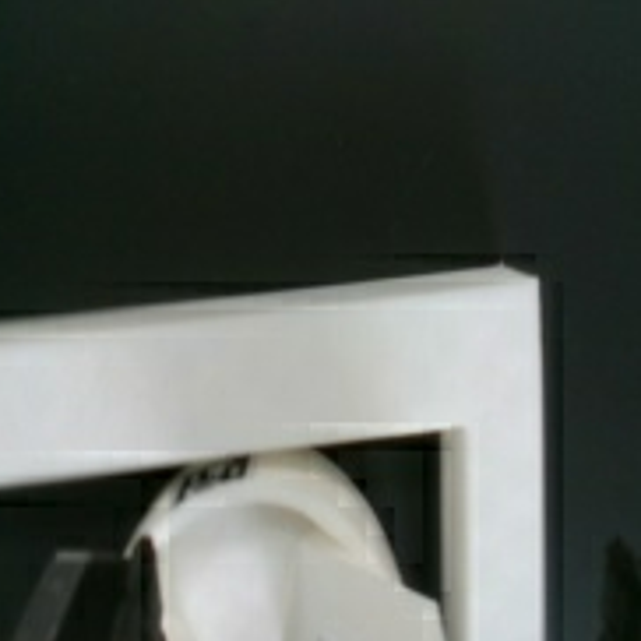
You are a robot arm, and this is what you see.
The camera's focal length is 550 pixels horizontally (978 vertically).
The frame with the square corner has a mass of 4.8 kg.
Input: Measured from the camera, is the spot at pixel [445, 329] farther than the spot at pixel [82, 198]? Yes or no?
Output: No
Input: Measure the straight-line distance from the white leg at [262, 586] to the spot at pixel [68, 276]. No need to be exact.
Output: 8 centimeters
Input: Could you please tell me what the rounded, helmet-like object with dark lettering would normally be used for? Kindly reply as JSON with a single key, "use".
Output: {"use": "protecting the wearer's head"}
Input: In this picture, how far from the camera is the spot at pixel [1, 463]? No need to be exact.
Output: 14 centimeters
Input: Could you check which is nearer to the camera, the spot at pixel [58, 336] or the spot at pixel [121, 47]?
Output: The spot at pixel [58, 336]
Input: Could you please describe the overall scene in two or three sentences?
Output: A large, pale frame with a square corner stands out against a very dark background. Beneath its horizontal part is a rounded, helmet-like object with dark lettering near its top. A dark, angular object is partly visible at the lower left.
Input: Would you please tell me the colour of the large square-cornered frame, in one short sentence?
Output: The frame is white.
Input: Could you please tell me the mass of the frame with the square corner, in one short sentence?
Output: The frame has a mass of 4.8 kg.
